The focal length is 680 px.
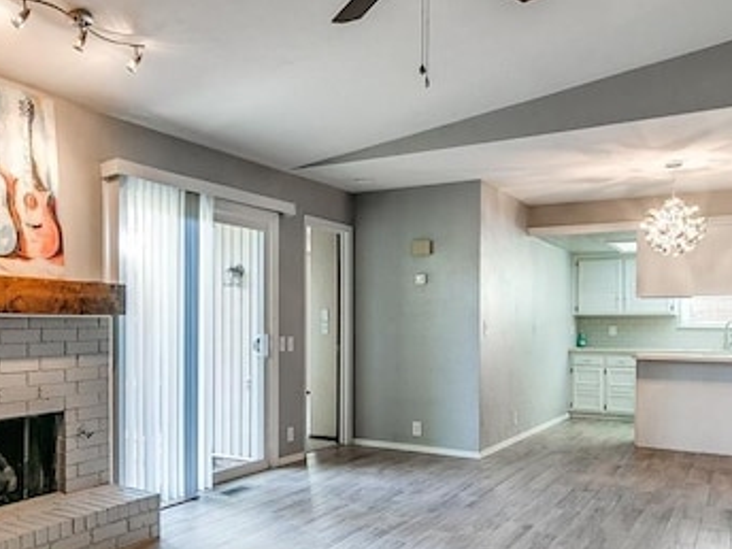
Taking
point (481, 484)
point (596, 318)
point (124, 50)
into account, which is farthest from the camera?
point (596, 318)

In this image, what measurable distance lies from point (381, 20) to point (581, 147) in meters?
2.38

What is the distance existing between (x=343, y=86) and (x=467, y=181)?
8.16 feet

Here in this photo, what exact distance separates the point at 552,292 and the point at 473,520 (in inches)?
199

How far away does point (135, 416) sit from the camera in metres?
4.24

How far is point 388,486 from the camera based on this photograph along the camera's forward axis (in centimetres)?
529

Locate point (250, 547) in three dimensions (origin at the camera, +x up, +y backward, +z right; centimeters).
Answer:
(-156, -370, -66)

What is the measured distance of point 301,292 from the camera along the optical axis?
631 centimetres

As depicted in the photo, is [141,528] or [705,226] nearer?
[141,528]

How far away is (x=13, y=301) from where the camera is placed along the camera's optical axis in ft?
11.1

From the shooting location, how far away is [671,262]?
7.48 m

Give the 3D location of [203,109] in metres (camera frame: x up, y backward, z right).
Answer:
(1.09, -4.53, -1.10)

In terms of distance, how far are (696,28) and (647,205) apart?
3406 mm

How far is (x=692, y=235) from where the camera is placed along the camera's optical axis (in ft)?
21.3

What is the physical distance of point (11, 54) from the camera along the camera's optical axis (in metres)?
3.45

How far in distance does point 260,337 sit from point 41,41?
302 cm

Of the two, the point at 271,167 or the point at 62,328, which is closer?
the point at 62,328

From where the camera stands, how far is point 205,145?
17.0 feet

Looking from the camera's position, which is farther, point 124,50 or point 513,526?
point 513,526

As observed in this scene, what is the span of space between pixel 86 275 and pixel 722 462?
19.2 ft

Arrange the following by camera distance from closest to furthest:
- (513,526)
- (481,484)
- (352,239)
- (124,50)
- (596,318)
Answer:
(124,50), (513,526), (481,484), (352,239), (596,318)

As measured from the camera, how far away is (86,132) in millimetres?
4188

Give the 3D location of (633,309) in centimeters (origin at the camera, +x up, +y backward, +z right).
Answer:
(-51, -953, 345)
